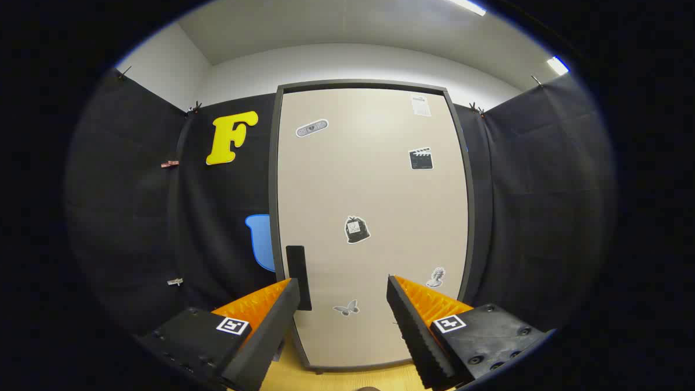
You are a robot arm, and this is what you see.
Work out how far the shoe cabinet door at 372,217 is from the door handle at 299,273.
As the crow flies, the shoe cabinet door at 372,217 to the door handle at 299,273 is 17.1 centimetres.
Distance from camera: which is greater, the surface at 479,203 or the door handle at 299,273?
When the surface at 479,203 and the door handle at 299,273 are compared by camera distance, the farther is the surface at 479,203.
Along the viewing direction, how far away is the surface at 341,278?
The surface at 341,278 lies at roughly 30.1 centimetres from the camera.
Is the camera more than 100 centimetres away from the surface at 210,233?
No
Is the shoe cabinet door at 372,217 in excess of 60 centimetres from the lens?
No
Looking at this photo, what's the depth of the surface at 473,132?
The camera is separated from the surface at 473,132 by 86.6 centimetres.
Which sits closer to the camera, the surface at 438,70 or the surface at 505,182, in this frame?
The nearer to the camera, of the surface at 438,70 and the surface at 505,182, is the surface at 505,182.
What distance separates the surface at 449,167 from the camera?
The surface at 449,167 appears at a camera distance of 31.5 centimetres.
